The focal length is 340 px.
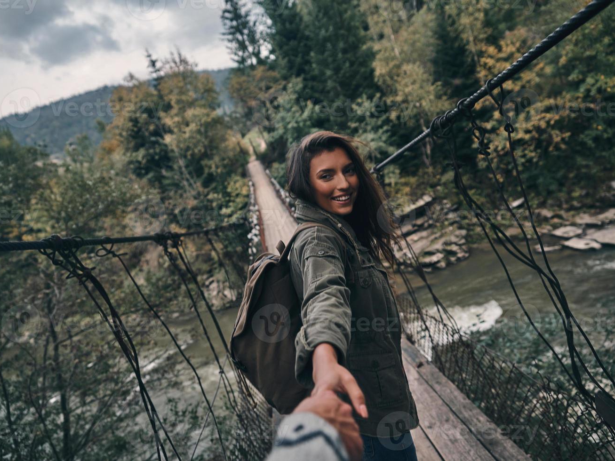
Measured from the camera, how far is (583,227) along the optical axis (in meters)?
9.98

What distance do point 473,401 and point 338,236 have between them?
2939 mm

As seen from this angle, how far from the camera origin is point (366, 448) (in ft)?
3.54

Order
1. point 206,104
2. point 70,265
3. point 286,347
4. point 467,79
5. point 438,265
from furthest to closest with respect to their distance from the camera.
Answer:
point 206,104 → point 467,79 → point 438,265 → point 70,265 → point 286,347

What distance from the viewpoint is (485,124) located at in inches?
507

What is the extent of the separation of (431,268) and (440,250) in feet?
2.56

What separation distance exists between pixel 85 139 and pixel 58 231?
29992 millimetres

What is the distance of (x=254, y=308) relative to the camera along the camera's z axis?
37.2 inches

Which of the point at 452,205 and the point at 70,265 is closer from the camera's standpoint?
the point at 70,265

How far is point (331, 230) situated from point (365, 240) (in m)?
0.33

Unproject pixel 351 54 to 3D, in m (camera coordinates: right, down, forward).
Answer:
(1.88, -7.49, 14.66)

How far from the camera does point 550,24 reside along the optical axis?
1174 cm

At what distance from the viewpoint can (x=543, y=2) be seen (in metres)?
15.3

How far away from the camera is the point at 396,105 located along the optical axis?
13847 millimetres

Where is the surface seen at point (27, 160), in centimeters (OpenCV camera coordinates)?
(-1467, -367, 1792)

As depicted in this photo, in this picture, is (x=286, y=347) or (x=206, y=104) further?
(x=206, y=104)

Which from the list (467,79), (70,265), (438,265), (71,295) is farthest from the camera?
(467,79)

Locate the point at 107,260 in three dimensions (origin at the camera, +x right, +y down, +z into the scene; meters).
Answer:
(-4.96, 0.75, 8.47)

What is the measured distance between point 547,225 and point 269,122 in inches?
620

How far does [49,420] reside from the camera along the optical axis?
20.2 ft

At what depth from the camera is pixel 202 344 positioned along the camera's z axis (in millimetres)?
10456

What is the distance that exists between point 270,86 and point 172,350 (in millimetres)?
15215

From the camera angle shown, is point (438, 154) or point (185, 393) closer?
point (185, 393)
